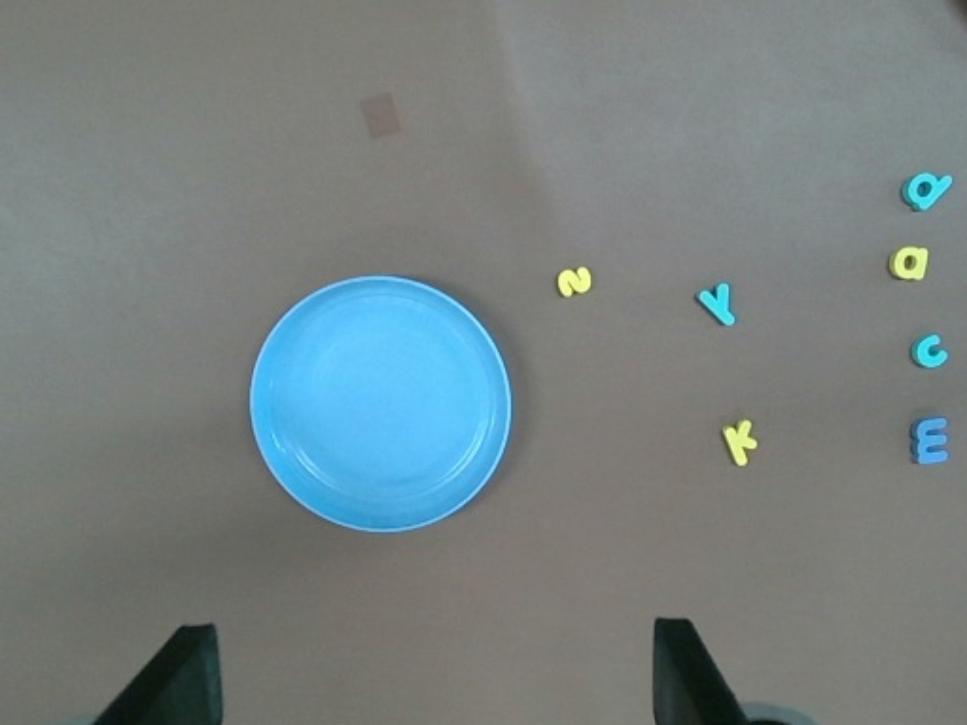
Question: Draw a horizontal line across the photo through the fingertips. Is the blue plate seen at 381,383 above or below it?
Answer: above

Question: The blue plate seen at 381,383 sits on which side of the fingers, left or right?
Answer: left

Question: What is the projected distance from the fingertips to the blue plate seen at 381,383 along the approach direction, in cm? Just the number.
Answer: 40.9

